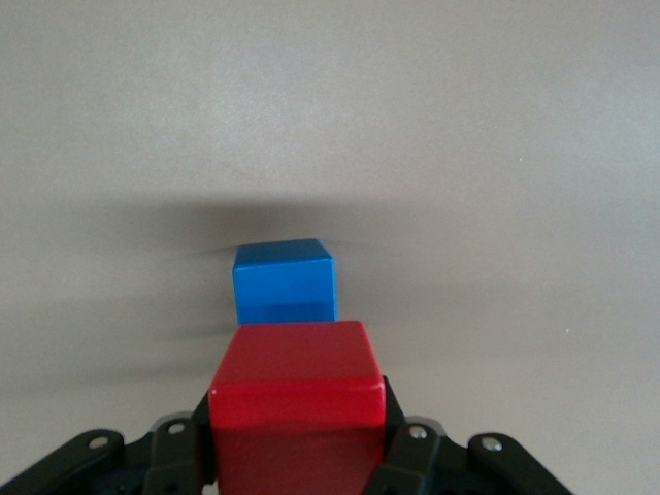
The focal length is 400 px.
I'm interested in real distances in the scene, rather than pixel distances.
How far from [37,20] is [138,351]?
0.593ft

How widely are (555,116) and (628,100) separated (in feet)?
0.178

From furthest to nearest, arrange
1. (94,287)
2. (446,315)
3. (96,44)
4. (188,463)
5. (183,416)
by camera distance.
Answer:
(446,315), (94,287), (96,44), (183,416), (188,463)

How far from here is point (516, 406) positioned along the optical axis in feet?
0.969

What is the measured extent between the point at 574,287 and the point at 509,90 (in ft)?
0.478

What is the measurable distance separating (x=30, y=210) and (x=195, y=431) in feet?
0.561

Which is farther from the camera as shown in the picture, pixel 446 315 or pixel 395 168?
pixel 446 315

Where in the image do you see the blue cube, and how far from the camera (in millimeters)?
(284, 281), 194 millimeters

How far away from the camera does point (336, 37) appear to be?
0.220 meters

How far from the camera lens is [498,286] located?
27.1 centimetres

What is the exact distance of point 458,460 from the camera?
10.8 cm

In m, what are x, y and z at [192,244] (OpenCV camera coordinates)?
(-0.081, -0.002, 0.230)

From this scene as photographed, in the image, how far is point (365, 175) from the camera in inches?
9.42

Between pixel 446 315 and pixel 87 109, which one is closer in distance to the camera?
pixel 87 109

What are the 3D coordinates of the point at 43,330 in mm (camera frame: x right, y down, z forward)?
(-164, 46, 225)

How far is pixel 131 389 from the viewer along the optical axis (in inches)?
9.48

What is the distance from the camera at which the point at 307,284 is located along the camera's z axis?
0.197 m

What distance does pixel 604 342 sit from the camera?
0.979 ft
